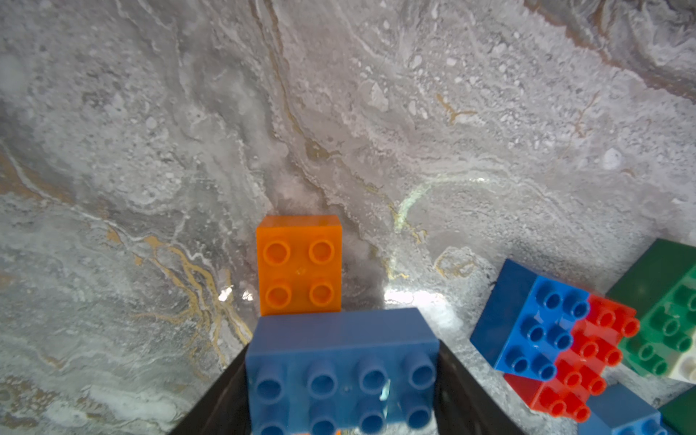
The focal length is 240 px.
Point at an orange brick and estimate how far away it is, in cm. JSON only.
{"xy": [299, 265], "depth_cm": 9.2}
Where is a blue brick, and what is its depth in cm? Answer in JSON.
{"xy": [341, 377], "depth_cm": 8.1}
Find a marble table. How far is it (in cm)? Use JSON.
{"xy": [489, 131], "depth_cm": 11.3}
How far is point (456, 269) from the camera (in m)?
0.125
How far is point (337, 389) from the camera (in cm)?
8.1
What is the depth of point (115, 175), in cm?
9.6
